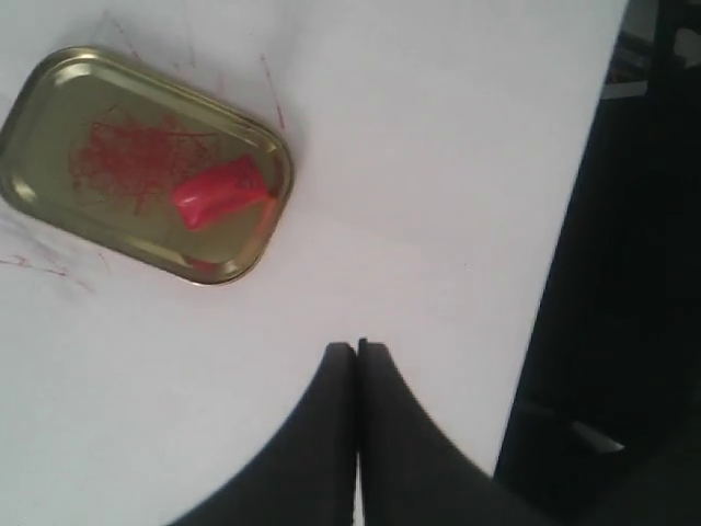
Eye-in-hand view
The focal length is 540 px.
the gold oval tin lid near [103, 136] up/down from approach axis (gripper frame): 2.5 centimeters up
lateral move to align with the gold oval tin lid: 12.2 centimeters left
jaw tips to the gold oval tin lid forward along the gripper's pointing direction: 16.7 centimeters
